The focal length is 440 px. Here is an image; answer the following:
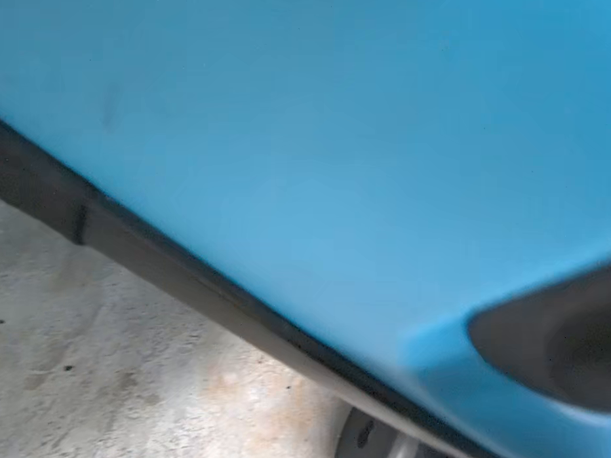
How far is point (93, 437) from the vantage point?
19.0cm

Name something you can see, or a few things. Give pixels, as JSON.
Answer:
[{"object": "black zipper band", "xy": [154, 266]}]

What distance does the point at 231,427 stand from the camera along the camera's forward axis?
202 mm

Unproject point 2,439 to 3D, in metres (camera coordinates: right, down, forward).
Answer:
(-0.119, 0.079, 0.183)

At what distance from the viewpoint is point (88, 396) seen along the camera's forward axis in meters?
0.194

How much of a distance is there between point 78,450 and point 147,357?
4.2cm

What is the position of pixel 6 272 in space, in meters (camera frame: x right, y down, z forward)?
(-0.124, 0.018, 0.201)

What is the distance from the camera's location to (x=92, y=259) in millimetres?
210

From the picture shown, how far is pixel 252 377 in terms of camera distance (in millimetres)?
211

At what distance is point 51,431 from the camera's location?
187 mm

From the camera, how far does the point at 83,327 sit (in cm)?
20.1

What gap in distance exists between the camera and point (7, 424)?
0.606 feet
